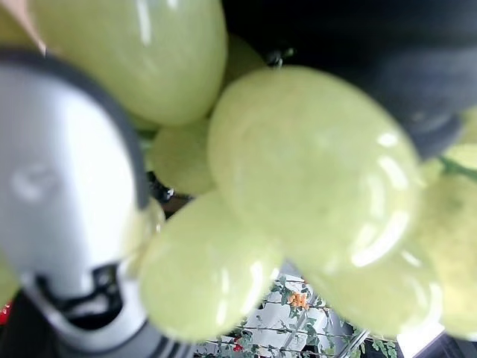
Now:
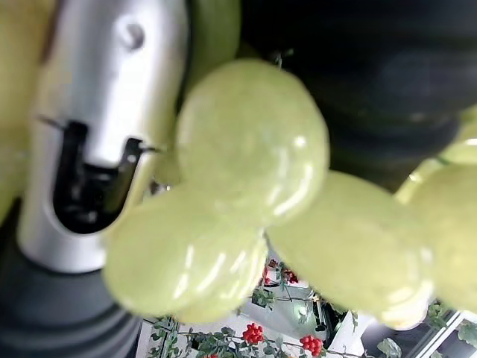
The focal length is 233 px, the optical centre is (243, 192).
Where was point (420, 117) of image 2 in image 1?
on the gripper
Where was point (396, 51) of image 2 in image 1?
on the gripper
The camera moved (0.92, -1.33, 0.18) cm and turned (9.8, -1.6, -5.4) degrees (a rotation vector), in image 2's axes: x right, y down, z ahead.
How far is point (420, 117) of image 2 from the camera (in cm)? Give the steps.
Match in image 1: it moves with the camera, so can't triangulate
Depth ≈ 5.3 cm
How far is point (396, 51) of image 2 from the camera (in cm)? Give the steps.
Match in image 1: it moves with the camera, so can't triangulate
Depth ≈ 4.8 cm
